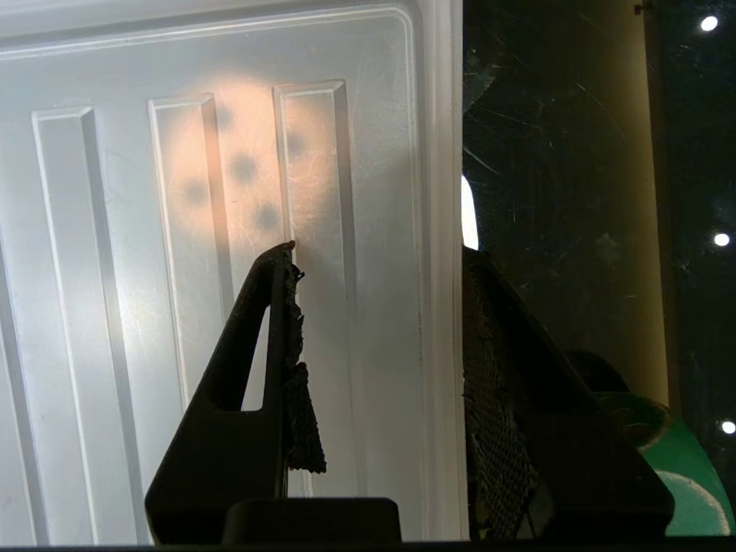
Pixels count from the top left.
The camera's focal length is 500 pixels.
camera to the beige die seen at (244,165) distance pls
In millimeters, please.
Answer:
151 millimeters
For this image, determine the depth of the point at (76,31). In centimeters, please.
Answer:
14.1 centimeters
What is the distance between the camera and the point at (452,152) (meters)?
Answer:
0.147 meters
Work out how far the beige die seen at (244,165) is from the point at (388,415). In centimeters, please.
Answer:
9.1 centimeters
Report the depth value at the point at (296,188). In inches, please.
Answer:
6.0 inches
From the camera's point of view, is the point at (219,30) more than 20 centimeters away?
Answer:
no
